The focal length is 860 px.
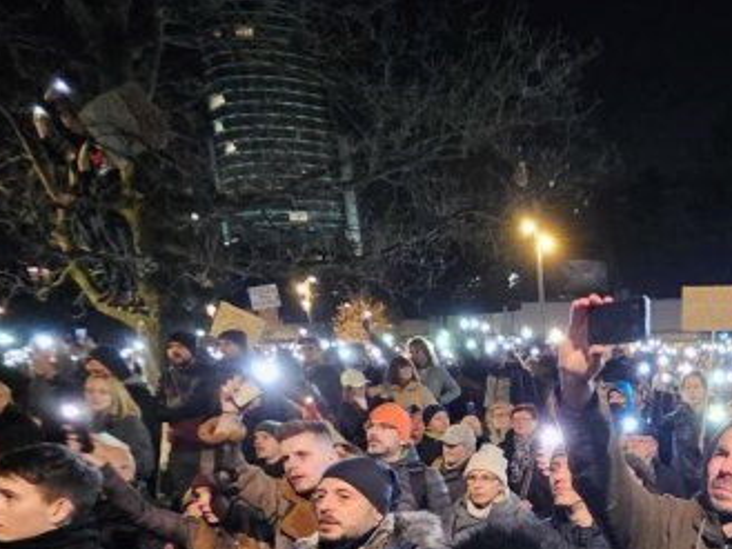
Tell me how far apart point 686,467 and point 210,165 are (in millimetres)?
7694

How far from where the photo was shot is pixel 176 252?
1177 cm

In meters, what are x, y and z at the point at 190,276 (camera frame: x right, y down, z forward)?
(-2.30, 0.03, 11.66)

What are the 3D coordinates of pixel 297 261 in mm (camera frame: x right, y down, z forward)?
(-900, -179, 11606)

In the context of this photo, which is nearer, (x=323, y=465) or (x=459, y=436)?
(x=323, y=465)

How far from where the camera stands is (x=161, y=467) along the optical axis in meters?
7.44

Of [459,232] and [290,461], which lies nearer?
[290,461]

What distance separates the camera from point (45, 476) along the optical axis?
285 centimetres

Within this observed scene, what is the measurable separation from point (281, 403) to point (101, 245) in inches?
250

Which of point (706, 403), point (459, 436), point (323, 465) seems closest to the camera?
point (323, 465)

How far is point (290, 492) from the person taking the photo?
17.0ft

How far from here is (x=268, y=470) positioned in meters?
5.51

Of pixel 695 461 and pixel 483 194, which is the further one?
pixel 483 194

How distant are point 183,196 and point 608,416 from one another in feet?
31.9

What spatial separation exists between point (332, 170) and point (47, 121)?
3.48m

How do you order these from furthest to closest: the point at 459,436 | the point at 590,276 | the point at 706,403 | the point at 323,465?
the point at 590,276 → the point at 706,403 → the point at 459,436 → the point at 323,465

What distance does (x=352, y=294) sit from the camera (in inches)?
511

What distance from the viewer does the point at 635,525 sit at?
9.06ft

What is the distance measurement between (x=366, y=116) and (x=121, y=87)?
3.10m

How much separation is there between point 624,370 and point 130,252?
6829mm

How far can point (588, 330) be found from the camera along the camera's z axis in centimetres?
257

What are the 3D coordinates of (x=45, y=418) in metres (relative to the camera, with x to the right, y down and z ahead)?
(-2.28, 1.04, 6.46)

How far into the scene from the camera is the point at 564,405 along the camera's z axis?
2.70 m
